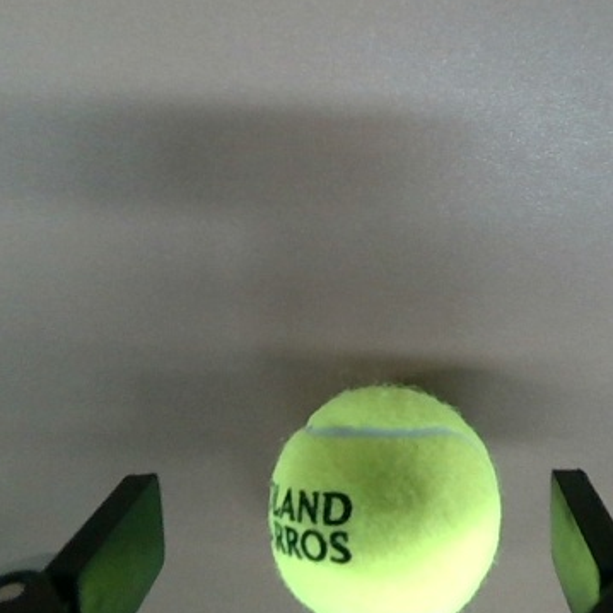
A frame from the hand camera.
The sideways correction needed to align the end effector with the ball at 386,511 is 0.8 cm right.
The tool-frame vertical offset from the gripper line to the ball at 386,511 comes out to 0.5 cm down.
